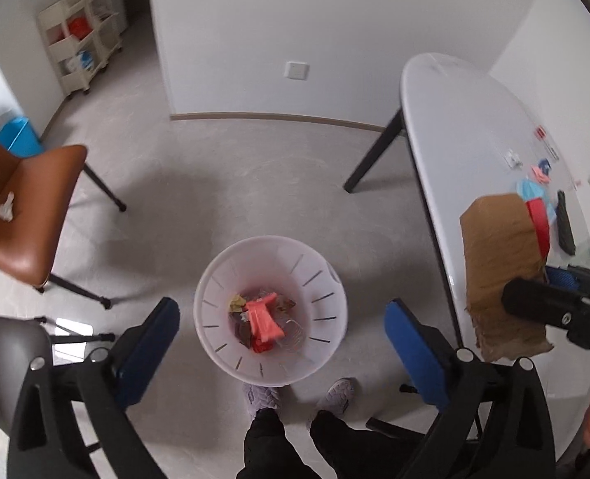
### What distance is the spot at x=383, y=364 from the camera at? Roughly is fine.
89 cm.

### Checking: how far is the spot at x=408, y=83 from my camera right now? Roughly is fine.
35 cm.

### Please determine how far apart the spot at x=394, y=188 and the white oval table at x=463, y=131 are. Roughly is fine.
94 cm.

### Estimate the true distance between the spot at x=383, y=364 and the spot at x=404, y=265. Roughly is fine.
44 cm.

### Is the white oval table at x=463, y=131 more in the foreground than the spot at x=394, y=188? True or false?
True.

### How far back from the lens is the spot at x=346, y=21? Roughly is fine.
73 cm.

